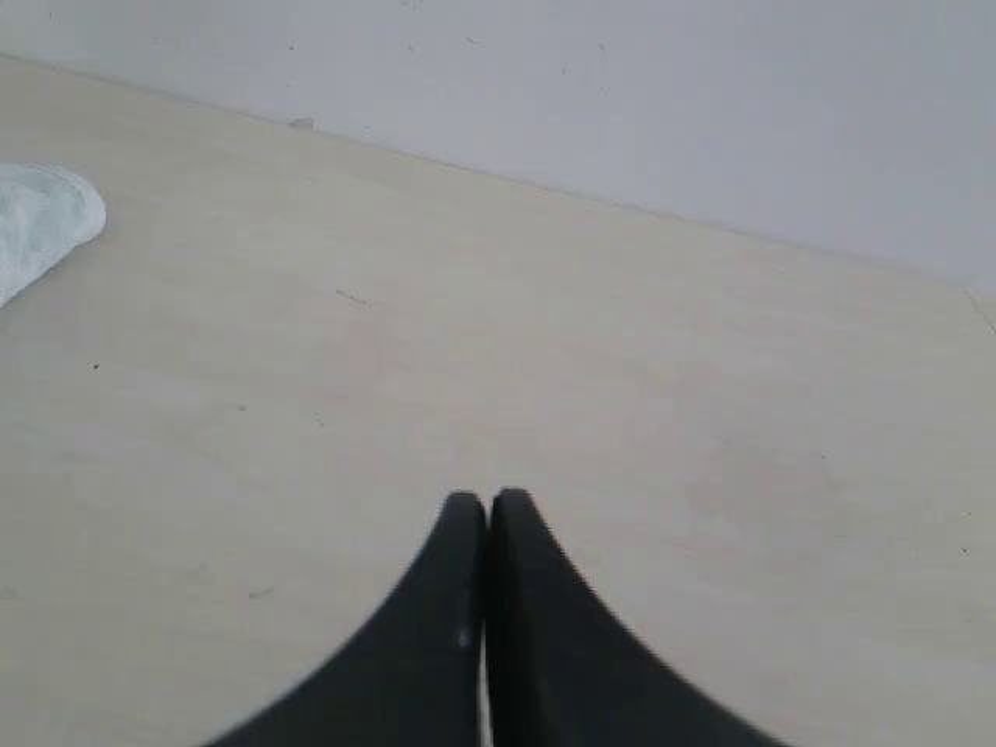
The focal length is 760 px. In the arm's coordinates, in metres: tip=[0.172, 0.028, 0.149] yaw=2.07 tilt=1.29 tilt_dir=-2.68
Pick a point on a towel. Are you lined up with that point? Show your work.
Towel: at (39, 218)
Spot straight below the gripper: below the image
Error right in the image ≈ -0.229 m
Error up in the image ≈ 0.305 m
Image right, in the arm's axes = (cos(yaw), sin(yaw)) = (cos(2.07), sin(2.07)) = (-0.479, 0.878)
Image up, in the arm's axes = (-sin(yaw), cos(yaw)) = (-0.878, -0.479)
Move = error right × image right + error up × image up = -0.229 × (-0.479, 0.878) + 0.305 × (-0.878, -0.479) = (-0.158, -0.347) m
New position = tip + move = (0.172, 0.028) + (-0.158, -0.347) = (0.014, -0.319) m
Distance to move = √((-0.158)² + (-0.347)²) = 0.381 m
Lined up (within 0.02 m)? 0.381 ≥ 0.02, so no
